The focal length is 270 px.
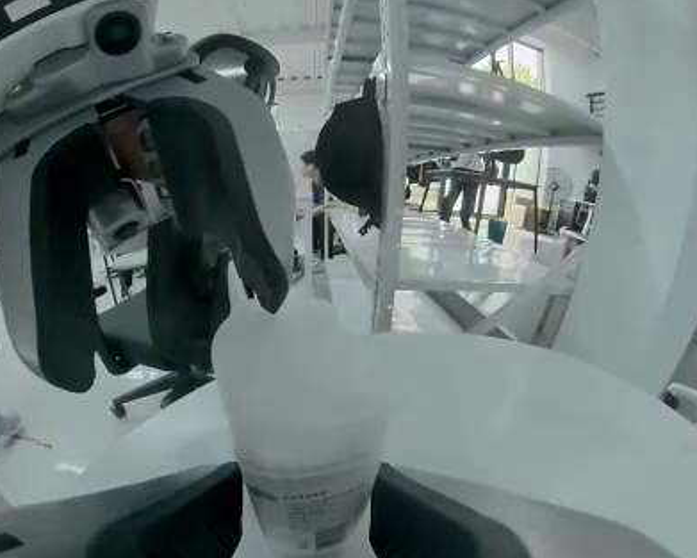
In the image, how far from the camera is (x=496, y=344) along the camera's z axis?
249 millimetres

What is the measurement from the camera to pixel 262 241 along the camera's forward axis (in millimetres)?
89

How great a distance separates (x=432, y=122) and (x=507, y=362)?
84.9 centimetres

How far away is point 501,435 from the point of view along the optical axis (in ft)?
0.50

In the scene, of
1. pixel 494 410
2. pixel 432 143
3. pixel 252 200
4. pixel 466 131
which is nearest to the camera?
pixel 252 200

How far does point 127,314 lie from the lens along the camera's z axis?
0.69 m

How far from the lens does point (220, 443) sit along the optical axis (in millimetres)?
123

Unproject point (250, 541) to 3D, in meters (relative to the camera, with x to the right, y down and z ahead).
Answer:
(-0.039, 0.113, 0.077)

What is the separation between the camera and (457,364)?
0.22 metres

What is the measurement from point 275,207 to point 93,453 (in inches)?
50.37

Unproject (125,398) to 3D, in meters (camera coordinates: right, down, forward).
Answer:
(-0.920, 0.466, 0.808)

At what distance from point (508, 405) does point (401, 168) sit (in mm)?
401

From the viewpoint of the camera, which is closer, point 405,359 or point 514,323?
point 405,359

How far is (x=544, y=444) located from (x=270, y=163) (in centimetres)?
22.6

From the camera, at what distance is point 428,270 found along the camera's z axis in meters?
0.64

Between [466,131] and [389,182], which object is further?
[466,131]

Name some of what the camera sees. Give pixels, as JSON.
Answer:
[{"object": "cotton swab container", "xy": [302, 467]}]

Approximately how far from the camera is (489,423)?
0.529 feet
